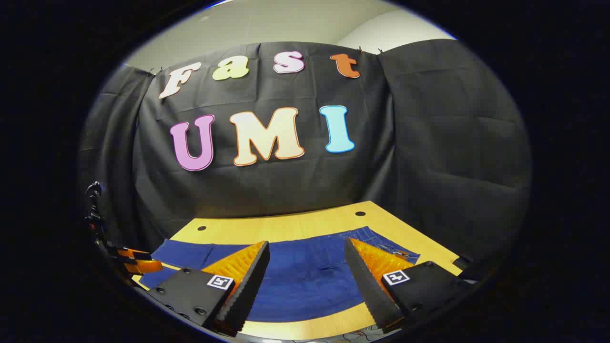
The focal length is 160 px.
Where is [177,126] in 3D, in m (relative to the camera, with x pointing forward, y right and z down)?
(0.657, -0.781, -0.343)

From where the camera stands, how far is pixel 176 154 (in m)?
0.686

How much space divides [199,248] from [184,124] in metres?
0.779

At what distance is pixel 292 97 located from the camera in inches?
31.77

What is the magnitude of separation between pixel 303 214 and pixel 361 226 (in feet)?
1.109

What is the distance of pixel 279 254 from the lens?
424 mm

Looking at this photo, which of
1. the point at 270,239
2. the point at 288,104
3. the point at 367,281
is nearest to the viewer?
the point at 367,281

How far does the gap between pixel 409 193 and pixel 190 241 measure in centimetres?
131.7

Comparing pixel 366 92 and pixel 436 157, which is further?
pixel 366 92

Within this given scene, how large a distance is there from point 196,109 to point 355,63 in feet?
3.905

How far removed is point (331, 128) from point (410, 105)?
0.597 metres

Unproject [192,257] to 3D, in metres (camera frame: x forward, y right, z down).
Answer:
(0.381, -0.421, 0.345)

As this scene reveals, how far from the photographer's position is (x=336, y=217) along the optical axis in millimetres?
714

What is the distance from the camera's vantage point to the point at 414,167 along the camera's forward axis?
31.73 inches

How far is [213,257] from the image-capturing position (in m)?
0.404

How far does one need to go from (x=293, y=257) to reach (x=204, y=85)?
1128 mm

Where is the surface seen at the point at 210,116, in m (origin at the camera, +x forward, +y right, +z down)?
(0.710, -0.541, -0.391)

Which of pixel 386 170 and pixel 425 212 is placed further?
pixel 386 170

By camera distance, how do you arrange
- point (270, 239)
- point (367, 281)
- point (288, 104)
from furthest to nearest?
1. point (288, 104)
2. point (270, 239)
3. point (367, 281)

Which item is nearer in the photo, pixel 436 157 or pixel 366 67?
pixel 436 157

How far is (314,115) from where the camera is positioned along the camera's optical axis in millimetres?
840

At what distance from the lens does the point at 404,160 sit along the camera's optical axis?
89.1cm

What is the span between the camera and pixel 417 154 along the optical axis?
77.2 cm
